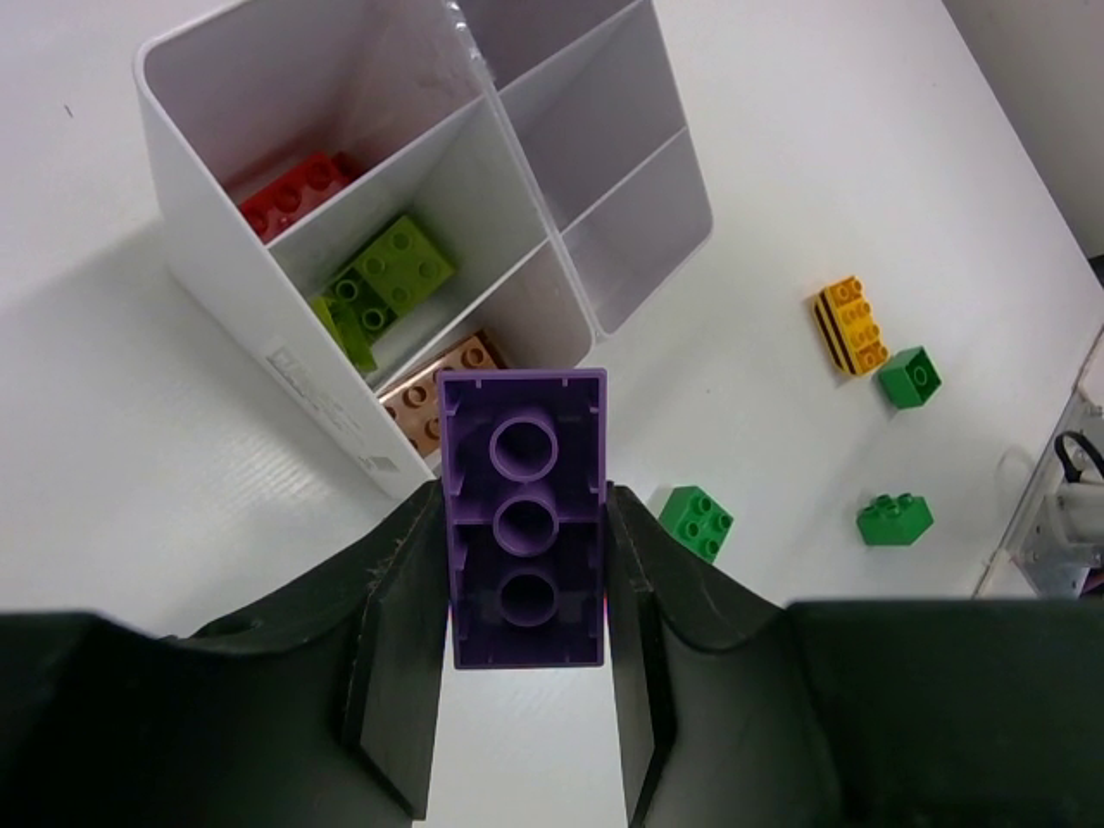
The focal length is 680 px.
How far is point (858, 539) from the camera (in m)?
0.44
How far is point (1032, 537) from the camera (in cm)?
52.0
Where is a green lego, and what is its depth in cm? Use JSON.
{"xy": [692, 516], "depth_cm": 35.6}
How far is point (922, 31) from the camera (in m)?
0.58
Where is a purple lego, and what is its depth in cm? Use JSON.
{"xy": [523, 432], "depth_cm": 13.1}
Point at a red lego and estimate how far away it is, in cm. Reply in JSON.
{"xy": [304, 188], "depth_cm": 26.1}
